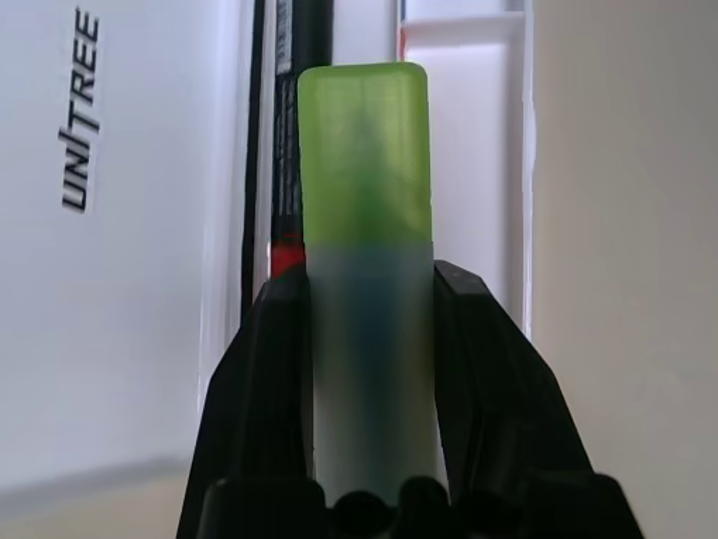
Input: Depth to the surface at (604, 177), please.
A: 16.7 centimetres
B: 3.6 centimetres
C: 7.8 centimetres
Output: A
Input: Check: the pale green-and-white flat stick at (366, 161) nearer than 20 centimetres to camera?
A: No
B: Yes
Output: B
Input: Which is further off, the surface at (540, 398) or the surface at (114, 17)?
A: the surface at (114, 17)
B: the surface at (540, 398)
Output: A
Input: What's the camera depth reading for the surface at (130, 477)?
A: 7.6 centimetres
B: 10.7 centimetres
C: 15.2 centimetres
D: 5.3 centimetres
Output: C
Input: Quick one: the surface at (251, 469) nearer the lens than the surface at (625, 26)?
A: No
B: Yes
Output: B
